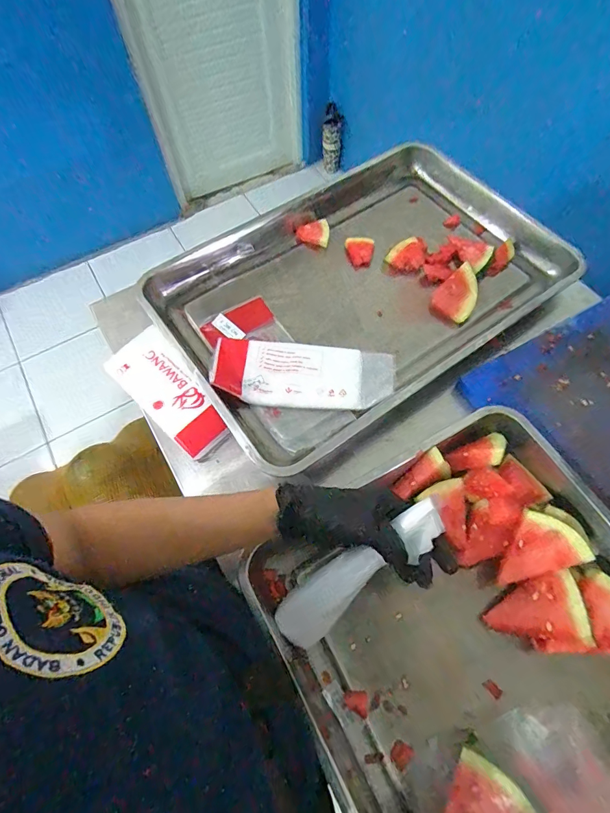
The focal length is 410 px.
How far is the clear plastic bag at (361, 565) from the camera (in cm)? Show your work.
Edge pixels: (282, 633), (438, 512)
Physical span ≈ 19.0 cm
Span in pixels = √((438 - 282)² + (633 - 512)²) = 197 px
Distance from the camera = focal length · physical span / span in pixels = 410 · 19.0 / 197 = 39.5 cm
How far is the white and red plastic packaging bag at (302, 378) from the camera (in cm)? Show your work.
Edge pixels: (211, 369), (394, 383)
Physical span ≈ 26.4 cm
Span in pixels = √((394 - 211)² + (383 - 369)²) = 184 px
Distance from the camera = focal length · physical span / span in pixels = 410 · 26.4 / 184 = 58.8 cm
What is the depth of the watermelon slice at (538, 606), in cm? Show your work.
Edge pixels: (481, 617), (589, 617)
Physical span ≈ 11.6 cm
Span in pixels = 589 - 481 = 108 px
Distance from the camera = focal length · physical span / span in pixels = 410 · 11.6 / 108 = 44.0 cm
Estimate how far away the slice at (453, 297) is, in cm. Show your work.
Edge pixels: (434, 314), (475, 276)
Physical span ≈ 9.0 cm
Span in pixels = √((475 - 434)² + (314 - 276)²) = 56 px
Distance from the camera = focal length · physical span / span in pixels = 410 · 9.0 / 56 = 65.9 cm
